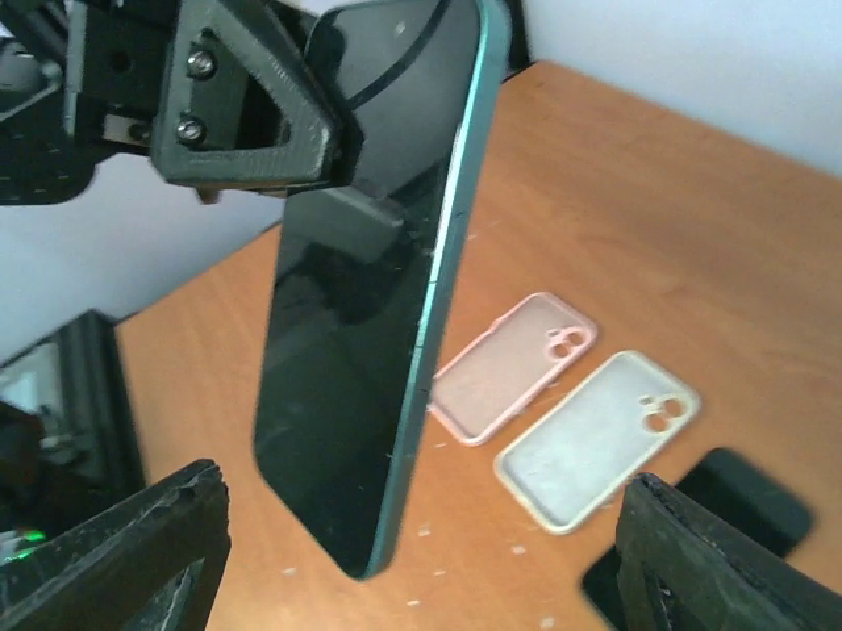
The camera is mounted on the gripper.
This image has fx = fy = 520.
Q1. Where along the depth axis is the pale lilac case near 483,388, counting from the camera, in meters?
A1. 0.451 meters.

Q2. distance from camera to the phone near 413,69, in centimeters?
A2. 11.5 centimeters.

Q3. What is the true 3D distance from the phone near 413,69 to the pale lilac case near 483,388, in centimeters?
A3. 36.2 centimeters.

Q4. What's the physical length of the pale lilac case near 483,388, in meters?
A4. 0.158 meters.

